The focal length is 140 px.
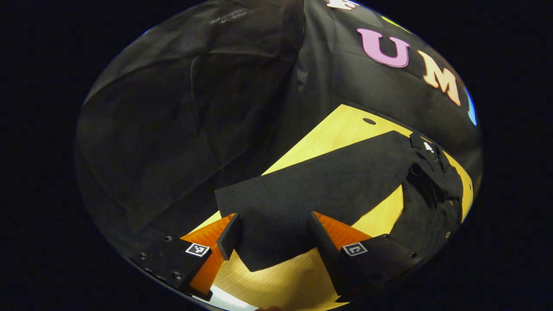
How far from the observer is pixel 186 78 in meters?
0.196

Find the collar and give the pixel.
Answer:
(425, 145)

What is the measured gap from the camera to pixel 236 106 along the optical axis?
366 mm

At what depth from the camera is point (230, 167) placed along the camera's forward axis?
0.451 metres

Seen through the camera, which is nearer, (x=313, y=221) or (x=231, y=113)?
(x=313, y=221)

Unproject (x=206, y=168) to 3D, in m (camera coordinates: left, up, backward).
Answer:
(0.200, -0.037, -0.358)

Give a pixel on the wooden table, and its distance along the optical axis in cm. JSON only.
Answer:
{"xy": [341, 129], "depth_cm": 34.1}

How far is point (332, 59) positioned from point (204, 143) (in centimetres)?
79.1

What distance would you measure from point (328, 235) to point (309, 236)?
54mm

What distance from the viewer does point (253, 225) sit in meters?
0.138

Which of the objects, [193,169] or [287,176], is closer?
[287,176]

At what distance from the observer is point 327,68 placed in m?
0.580

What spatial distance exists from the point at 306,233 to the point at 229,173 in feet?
1.256

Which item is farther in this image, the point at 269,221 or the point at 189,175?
the point at 189,175

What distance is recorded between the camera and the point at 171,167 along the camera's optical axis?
257 mm

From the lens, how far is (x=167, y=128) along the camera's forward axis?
218 millimetres

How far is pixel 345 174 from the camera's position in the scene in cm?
20.2

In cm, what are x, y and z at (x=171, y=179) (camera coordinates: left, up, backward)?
(26.2, -6.5, -26.6)

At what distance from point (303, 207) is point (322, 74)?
31.50 inches
